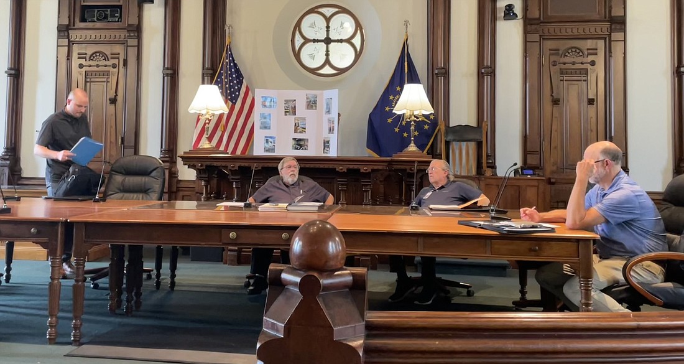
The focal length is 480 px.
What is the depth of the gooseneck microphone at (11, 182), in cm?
332.9
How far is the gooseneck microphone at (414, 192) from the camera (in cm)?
321.3
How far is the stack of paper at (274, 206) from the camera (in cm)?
293.8
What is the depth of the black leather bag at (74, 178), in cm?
362.7
